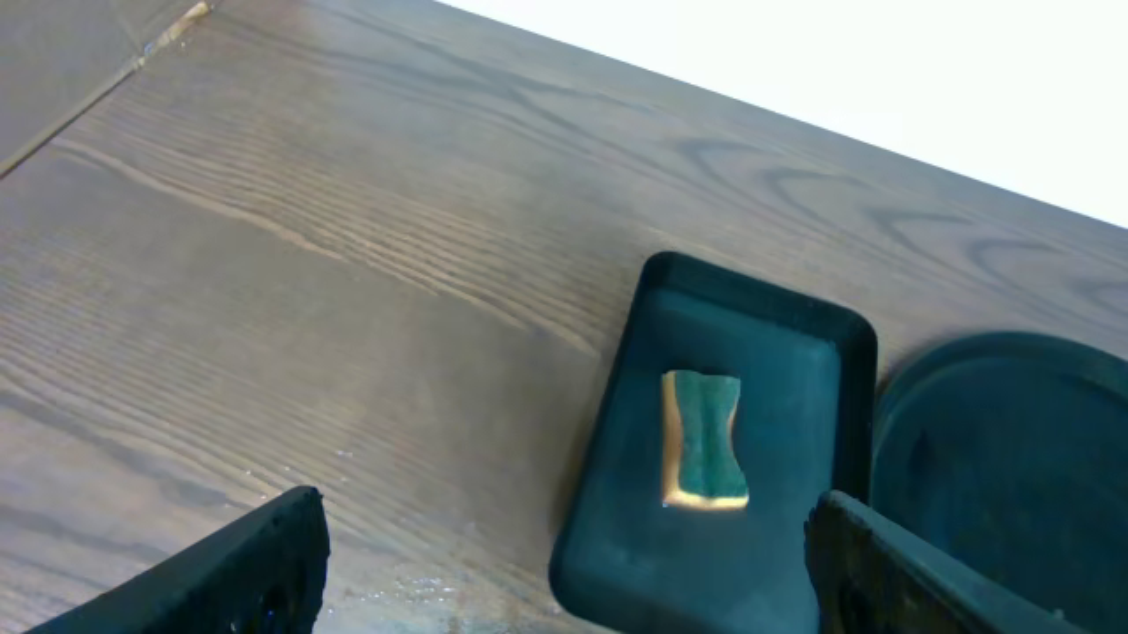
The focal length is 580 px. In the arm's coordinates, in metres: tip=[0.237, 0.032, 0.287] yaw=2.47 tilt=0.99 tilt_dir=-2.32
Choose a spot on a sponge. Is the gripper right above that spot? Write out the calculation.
Sponge: at (702, 476)
Spot straight below the gripper: (507, 613)
Error right in the image ≈ 0.121 m
Error up in the image ≈ 0.081 m
Image right, in the arm's axes = (cos(yaw), sin(yaw)) = (cos(2.47), sin(2.47)) = (-0.783, 0.622)
Image up, in the arm's axes = (-sin(yaw), cos(yaw)) = (-0.622, -0.783)
Move = error right * image right + error up * image up = 0.121 * (-0.783, 0.622) + 0.081 * (-0.622, -0.783) = (-0.145, 0.012) m
New position = tip + move = (0.237, 0.032) + (-0.145, 0.012) = (0.092, 0.044) m
Distance to move = sqrt((-0.145)^2 + 0.012^2) = 0.145 m
Lined up (within 0.02 m)? 0.145 >= 0.02, so no
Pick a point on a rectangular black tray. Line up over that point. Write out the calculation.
Rectangular black tray: at (660, 569)
Spot straight below the gripper: (507, 613)
Error right in the image ≈ 0.096 m
Error up in the image ≈ 0.027 m
Image right, in the arm's axes = (cos(yaw), sin(yaw)) = (cos(2.47), sin(2.47)) = (-0.783, 0.622)
Image up, in the arm's axes = (-sin(yaw), cos(yaw)) = (-0.622, -0.783)
Move = error right * image right + error up * image up = 0.096 * (-0.783, 0.622) + 0.027 * (-0.622, -0.783) = (-0.092, 0.039) m
New position = tip + move = (0.237, 0.032) + (-0.092, 0.039) = (0.145, 0.071) m
Distance to move = sqrt((-0.092)^2 + 0.039^2) = 0.100 m
Already lined up (within 0.02 m)? 0.100 >= 0.02, so no
